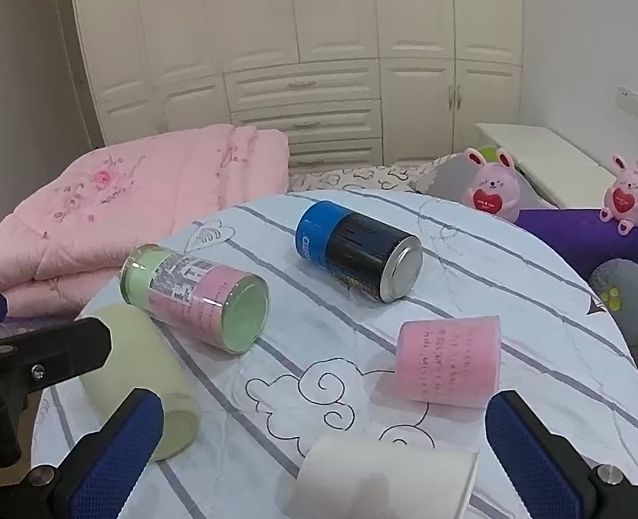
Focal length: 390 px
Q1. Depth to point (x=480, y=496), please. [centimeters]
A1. around 18.8 centimeters

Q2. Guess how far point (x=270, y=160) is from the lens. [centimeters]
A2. around 132.2 centimeters

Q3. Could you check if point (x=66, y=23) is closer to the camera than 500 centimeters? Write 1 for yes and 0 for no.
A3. 1

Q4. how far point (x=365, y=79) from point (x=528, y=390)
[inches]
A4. around 73.1 inches

